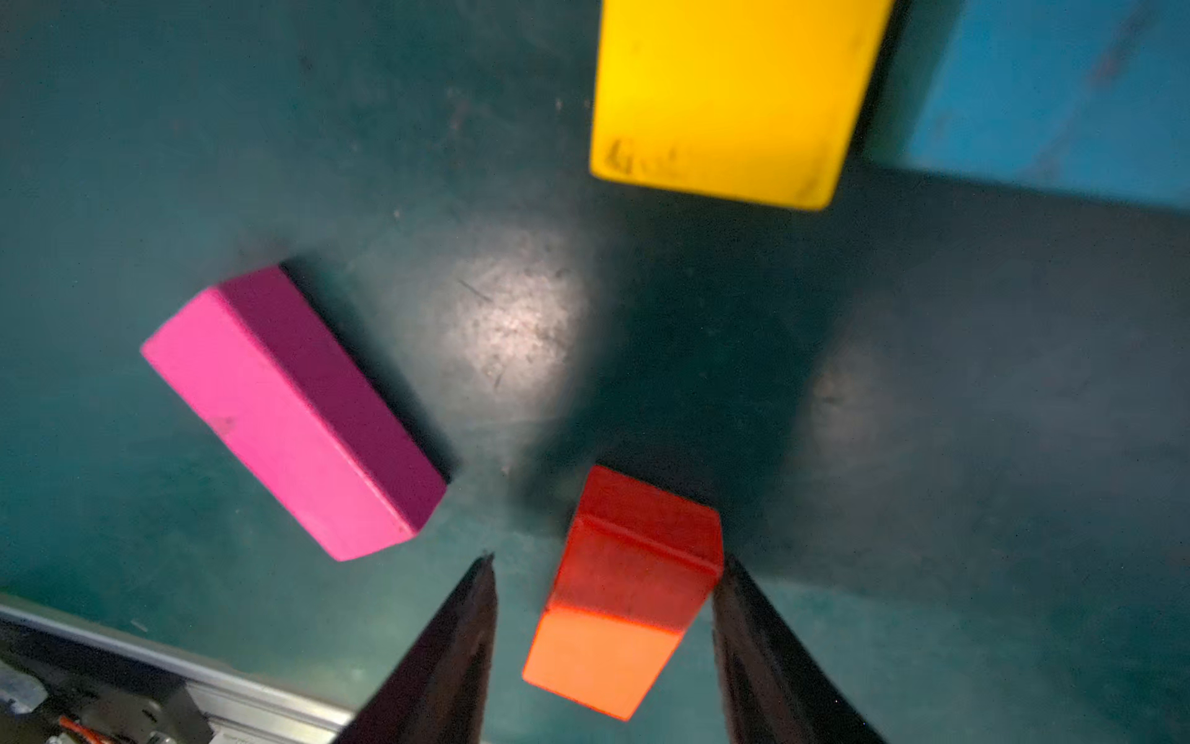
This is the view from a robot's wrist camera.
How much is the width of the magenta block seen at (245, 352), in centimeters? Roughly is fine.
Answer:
My estimate is 3 centimeters.
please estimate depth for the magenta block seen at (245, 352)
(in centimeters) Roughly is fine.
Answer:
Estimated at 8 centimeters.
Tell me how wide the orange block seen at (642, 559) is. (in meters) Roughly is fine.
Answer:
Looks like 0.03 meters.
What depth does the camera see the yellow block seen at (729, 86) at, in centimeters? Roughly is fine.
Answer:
Looks like 5 centimeters.
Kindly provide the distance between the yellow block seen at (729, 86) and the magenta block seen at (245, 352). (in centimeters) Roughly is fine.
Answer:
~9 centimeters
